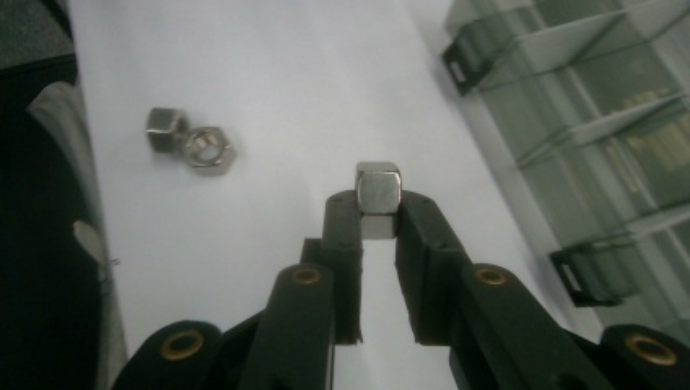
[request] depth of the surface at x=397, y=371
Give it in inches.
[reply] 6.0 in
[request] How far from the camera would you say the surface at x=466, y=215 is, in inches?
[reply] 6.9 in
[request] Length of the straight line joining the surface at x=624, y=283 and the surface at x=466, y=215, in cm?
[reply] 6.7 cm
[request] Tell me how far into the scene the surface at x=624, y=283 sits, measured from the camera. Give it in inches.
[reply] 5.4 in
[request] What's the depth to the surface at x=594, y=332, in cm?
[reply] 16.4 cm
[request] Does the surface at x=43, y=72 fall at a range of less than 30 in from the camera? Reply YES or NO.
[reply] YES
